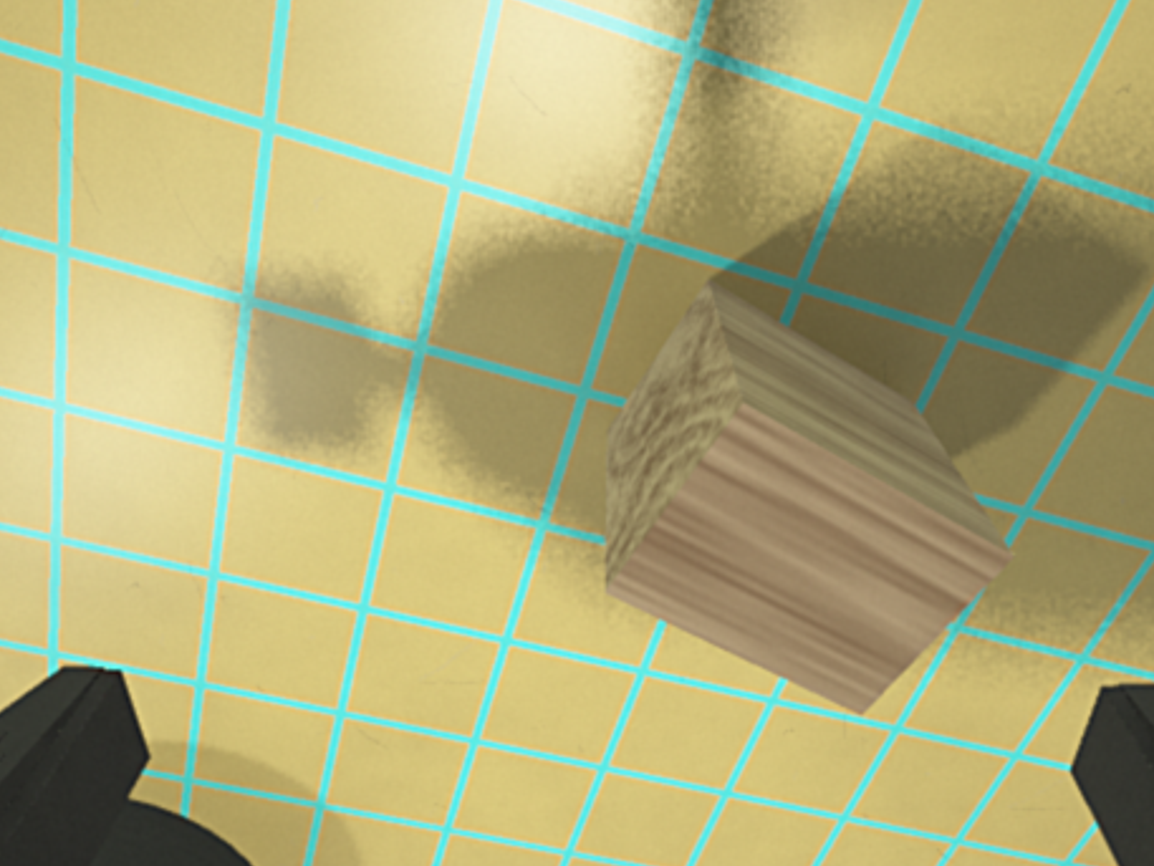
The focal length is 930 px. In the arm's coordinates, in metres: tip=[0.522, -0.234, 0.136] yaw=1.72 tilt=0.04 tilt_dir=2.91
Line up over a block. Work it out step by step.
Block: at (789, 506)
Where the gripper would land: (614, 348)
Gap right in the picture ≈ 0.029 m
Gap up in the picture ≈ -0.002 m
Picture right, in the arm's axes = (cos(yaw), sin(yaw)) = (cos(1.72), sin(1.72)) = (-0.149, 0.989)
Picture up, in the arm's axes = (-sin(yaw), cos(yaw)) = (-0.989, -0.149)
Move = gap right × picture right + gap up × picture up = 0.029 × (-0.149, 0.989) + (-0.002) × (-0.989, -0.149) = (-0.002, 0.029) m
Goal = tip + move = (0.522, -0.234) + (-0.002, 0.029) = (0.520, -0.205) m
Length of the move = √((-0.002)² + 0.029²) = 0.029 m
Lined up to begin with (within 0.02 m)? 0.029 ≥ 0.02, so no
